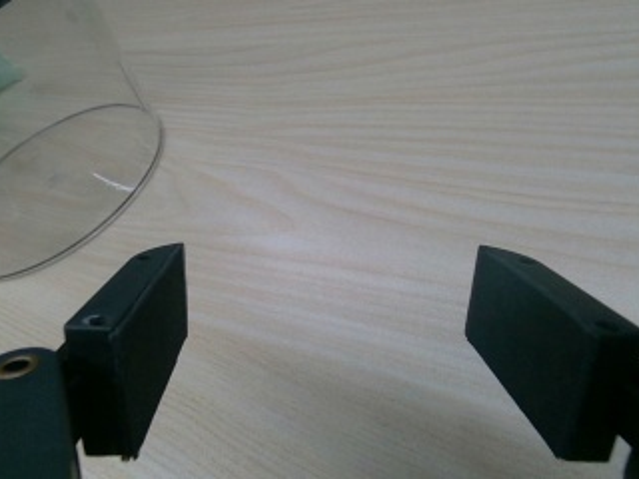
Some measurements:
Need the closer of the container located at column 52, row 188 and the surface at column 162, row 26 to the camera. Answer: container located at column 52, row 188
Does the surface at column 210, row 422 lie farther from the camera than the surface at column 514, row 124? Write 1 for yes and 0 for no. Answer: 0
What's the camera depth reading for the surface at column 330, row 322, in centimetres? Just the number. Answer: 14.9
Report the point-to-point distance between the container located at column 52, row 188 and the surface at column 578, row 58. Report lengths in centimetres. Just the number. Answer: 27.9
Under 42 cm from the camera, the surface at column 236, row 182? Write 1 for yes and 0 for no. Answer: 1
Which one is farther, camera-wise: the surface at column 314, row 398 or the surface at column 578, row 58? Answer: surface at column 578, row 58
